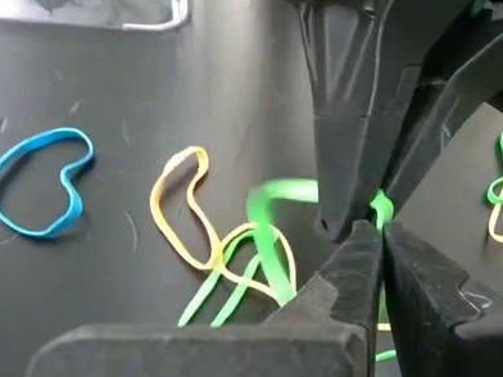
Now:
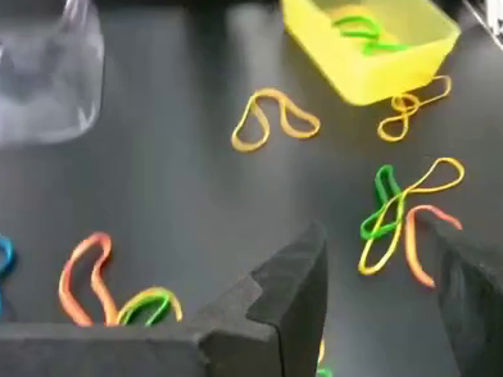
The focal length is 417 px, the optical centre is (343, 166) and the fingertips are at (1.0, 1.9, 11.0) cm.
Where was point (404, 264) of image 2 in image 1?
out of view
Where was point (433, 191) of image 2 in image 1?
out of view
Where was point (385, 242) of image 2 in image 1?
out of view
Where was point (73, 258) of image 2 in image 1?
[166, 172]
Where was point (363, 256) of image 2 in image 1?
[492, 221]
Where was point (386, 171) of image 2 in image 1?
out of view
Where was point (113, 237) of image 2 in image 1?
[210, 155]
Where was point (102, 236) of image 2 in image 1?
[198, 152]
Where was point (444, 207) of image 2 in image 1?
out of view
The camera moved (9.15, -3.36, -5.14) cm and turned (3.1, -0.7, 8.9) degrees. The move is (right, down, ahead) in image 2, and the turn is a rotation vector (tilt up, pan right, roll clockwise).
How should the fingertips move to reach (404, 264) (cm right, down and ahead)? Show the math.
In image 1: out of view, so can't triangulate
Depth by eye ≈ 32.3 cm
Right of the camera = (x − centre x) × depth ÷ focal length = (404 − 343) × 32.3 ÷ 417 = 4.7 cm
Down from the camera = (y − centre y) × depth ÷ focal length = (264 − 166) × 32.3 ÷ 417 = 7.6 cm
Offset = (right, down, depth) − fingertips = (4.7, 7.6, 32.3) − (1.0, 1.9, 11.0) = (3.7, 5.7, 21.3) cm
Between the fingers? no
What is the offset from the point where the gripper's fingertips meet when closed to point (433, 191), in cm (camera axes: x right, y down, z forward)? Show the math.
In image 1: out of view, so can't triangulate
Depth by eye ≈ 37.0 cm
Right of the camera = (x − centre x) × depth ÷ focal length = (433 − 343) × 37.0 ÷ 417 = 8.0 cm
Down from the camera = (y − centre y) × depth ÷ focal length = (191 − 166) × 37.0 ÷ 417 = 2.2 cm
Offset = (right, down, depth) − fingertips = (8.0, 2.2, 37.0) − (1.0, 1.9, 11.0) = (7.0, 0.3, 26.0) cm
Between the fingers? no
